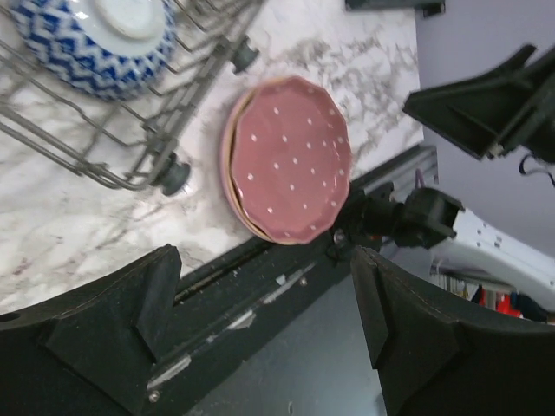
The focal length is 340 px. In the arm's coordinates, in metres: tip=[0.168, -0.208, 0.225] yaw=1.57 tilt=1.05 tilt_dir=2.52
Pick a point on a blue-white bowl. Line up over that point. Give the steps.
Blue-white bowl: pixel (108, 47)
Spot straight below the gripper: (101, 217)
Gap right in the image: about -0.011 m, after correcting for the viewing angle (in raw pixels, the point is right of the landing spot)
Gap up in the image: about 0.126 m
Image right, in the arm's axes = (cos(yaw), sin(yaw)) = (cos(1.57), sin(1.57)) = (0.001, 1.000)
Image up, in the arm's axes = (-sin(yaw), cos(yaw)) = (-1.000, 0.001)
Move = gap right * image right + gap up * image up = -0.011 * (0.001, 1.000) + 0.126 * (-1.000, 0.001) = (-0.126, -0.011) m
Target = tip + move = (0.168, -0.208) + (-0.126, -0.011) = (0.042, -0.219) m
Distance to move = sqrt((-0.126)^2 + (-0.011)^2) = 0.126 m
Lined up before the move (within 0.02 m)? 0.126 >= 0.02, so no
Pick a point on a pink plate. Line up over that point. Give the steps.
Pink plate: pixel (291, 158)
Spot straight below the gripper: (101, 217)
Gap right in the image: about 0.209 m
Gap up in the image: about 0.060 m
Image right, in the arm's axes = (cos(yaw), sin(yaw)) = (cos(1.57), sin(1.57)) = (0.001, 1.000)
Image up, in the arm's axes = (-sin(yaw), cos(yaw)) = (-1.000, 0.001)
Move = gap right * image right + gap up * image up = 0.209 * (0.001, 1.000) + 0.060 * (-1.000, 0.001) = (-0.060, 0.209) m
Target = tip + move = (0.168, -0.208) + (-0.060, 0.209) = (0.108, 0.001) m
Distance to move = sqrt((-0.060)^2 + 0.209^2) = 0.217 m
Lined up before the move (within 0.02 m)? 0.217 >= 0.02, so no
